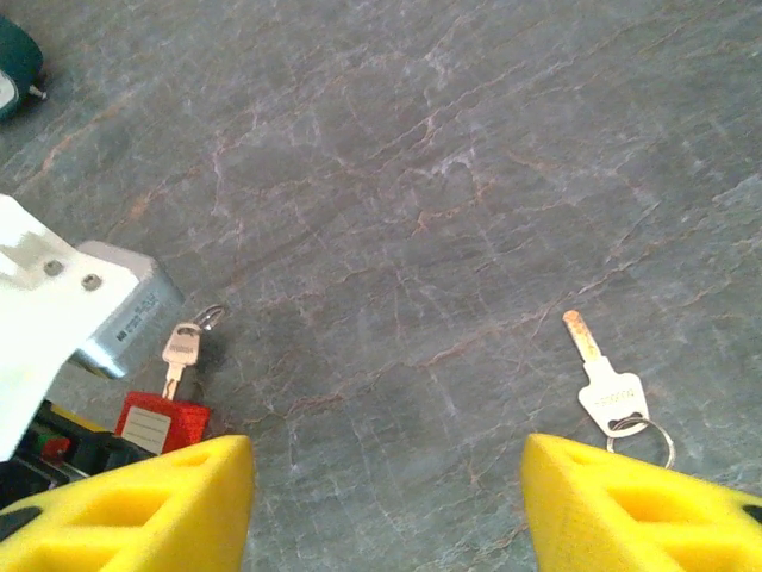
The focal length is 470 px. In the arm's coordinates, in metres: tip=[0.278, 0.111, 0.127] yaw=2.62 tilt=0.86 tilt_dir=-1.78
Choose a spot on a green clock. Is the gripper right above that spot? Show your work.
Green clock: at (22, 78)
Spot straight below the gripper: (478, 455)
Error right in the picture ≈ -0.325 m
Error up in the picture ≈ 0.270 m
Picture right, in the arm's axes = (cos(yaw), sin(yaw)) = (cos(2.62), sin(2.62)) = (-0.867, 0.498)
Picture up, in the arm's axes = (-sin(yaw), cos(yaw)) = (-0.498, -0.867)
Move = error right * picture right + error up * picture up = -0.325 * (-0.867, 0.498) + 0.270 * (-0.498, -0.867) = (0.147, -0.396) m
Target = tip + move = (0.278, 0.111) + (0.147, -0.396) = (0.425, -0.285) m
Length of the move = sqrt(0.147^2 + (-0.396)^2) = 0.422 m
Lined up (within 0.02 m)? 0.422 >= 0.02, so no
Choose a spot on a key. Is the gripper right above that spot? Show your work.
Key: at (612, 398)
Spot straight below the gripper: (478, 455)
Error right in the picture ≈ 0.054 m
Error up in the picture ≈ 0.021 m
Picture right, in the arm's axes = (cos(yaw), sin(yaw)) = (cos(2.62), sin(2.62)) = (-0.867, 0.498)
Picture up, in the arm's axes = (-sin(yaw), cos(yaw)) = (-0.498, -0.867)
Move = error right * picture right + error up * picture up = 0.054 * (-0.867, 0.498) + 0.021 * (-0.498, -0.867) = (-0.057, 0.009) m
Target = tip + move = (0.278, 0.111) + (-0.057, 0.009) = (0.221, 0.120) m
Length of the move = sqrt((-0.057)^2 + 0.009^2) = 0.058 m
Lined up (within 0.02 m)? 0.058 >= 0.02, so no
